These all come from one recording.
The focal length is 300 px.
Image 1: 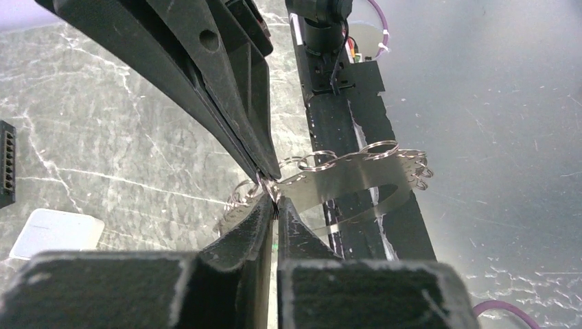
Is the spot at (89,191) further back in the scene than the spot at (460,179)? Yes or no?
Yes.
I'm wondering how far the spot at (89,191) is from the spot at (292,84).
Around 359 millimeters.
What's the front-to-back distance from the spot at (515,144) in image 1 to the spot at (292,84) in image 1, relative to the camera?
Around 94 millimeters.
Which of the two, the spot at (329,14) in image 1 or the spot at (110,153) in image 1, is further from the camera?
The spot at (110,153) in image 1.
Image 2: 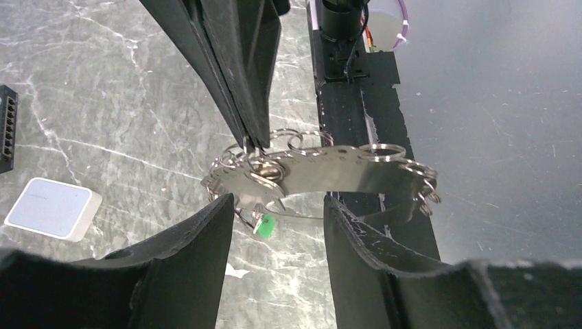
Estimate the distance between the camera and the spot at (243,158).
Around 151 millimeters.
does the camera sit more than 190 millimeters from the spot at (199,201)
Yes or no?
Yes.
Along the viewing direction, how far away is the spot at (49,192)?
Around 399 millimeters.
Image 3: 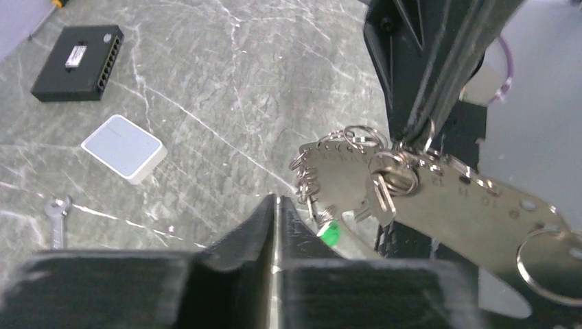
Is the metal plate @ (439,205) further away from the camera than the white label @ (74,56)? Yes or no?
No.
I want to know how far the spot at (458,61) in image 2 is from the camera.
Around 451 millimeters.
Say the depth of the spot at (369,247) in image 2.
Around 83 millimeters.
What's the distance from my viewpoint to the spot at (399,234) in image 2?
Around 351 millimeters.
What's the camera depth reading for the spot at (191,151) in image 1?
Around 459 millimeters.
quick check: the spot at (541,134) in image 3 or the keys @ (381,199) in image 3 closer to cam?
The keys @ (381,199) in image 3.
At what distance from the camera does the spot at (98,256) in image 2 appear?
Around 379 millimeters.
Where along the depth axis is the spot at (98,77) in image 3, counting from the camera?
Around 477 millimeters.
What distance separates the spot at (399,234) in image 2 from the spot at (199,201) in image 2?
Around 259 millimeters.
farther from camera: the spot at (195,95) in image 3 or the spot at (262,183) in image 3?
The spot at (195,95) in image 3.
